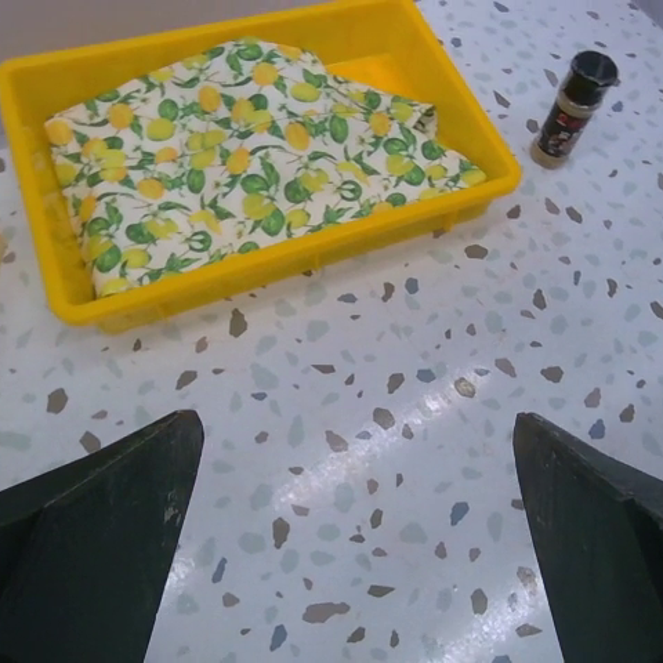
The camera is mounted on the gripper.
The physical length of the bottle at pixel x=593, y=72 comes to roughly 110 millimeters.
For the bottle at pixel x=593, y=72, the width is 34 millimeters.
